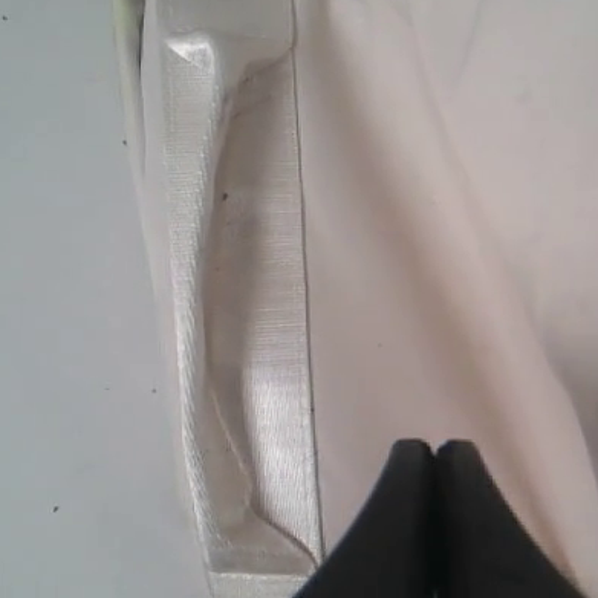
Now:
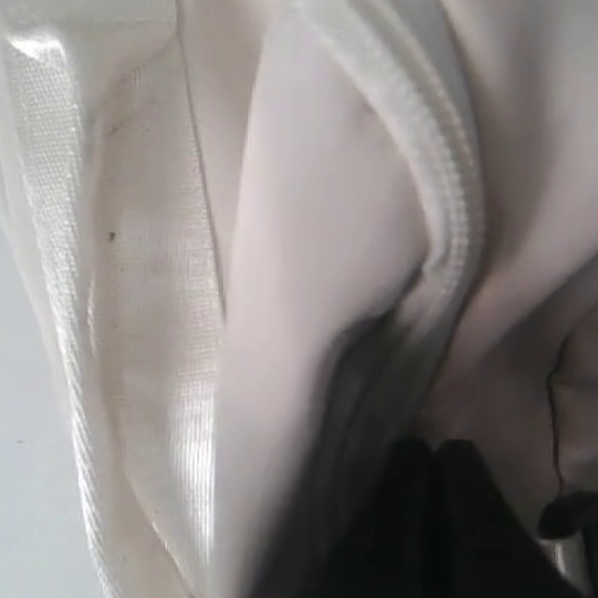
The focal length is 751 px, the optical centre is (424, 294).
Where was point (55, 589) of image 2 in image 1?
[125, 502]
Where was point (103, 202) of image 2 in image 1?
[221, 169]
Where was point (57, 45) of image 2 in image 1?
[205, 46]
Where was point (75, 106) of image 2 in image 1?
[213, 93]
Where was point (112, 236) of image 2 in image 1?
[225, 196]
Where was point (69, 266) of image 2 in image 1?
[193, 213]
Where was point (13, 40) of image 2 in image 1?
[169, 43]
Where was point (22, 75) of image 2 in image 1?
[172, 69]
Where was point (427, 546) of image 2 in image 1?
on the gripper
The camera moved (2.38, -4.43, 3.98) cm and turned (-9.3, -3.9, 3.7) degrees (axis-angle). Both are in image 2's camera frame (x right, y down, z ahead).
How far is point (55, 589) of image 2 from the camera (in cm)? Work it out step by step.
Same point in image 1: (125, 502)
Lens distortion: small
Corrected for the turn = (125, 502) rotated by (9.3, 3.9, -3.7) degrees = (201, 388)
Parallax in y = 388 - 589 = -201 px
Pixels from centre = 388 - 294 = 94 px
Depth = (focal length · move down - pixels from centre · move ahead) / parallax = (751 · (-4.43) - 94 · 3.98) / (-201) = (-3326.93 - 374.12) / (-201) = -3701.05 / (-201) = 18.4 cm
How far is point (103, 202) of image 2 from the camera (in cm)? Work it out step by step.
Same point in image 1: (221, 169)
Lens distortion: small
Corrected for the turn = (221, 169) rotated by (9.3, 3.9, -3.7) degrees = (256, 55)
Parallax in x = 256 - 103 = 153 px
Pixels from centre = 256 - 424 = -168 px
Depth = (focal length · move right - pixels from centre · move ahead) / parallax = (751 · 2.38 - (-168) · 3.98) / 153 = (1787.38 - (-668.64)) / 153 = 2456.02 / 153 = 16.1 cm
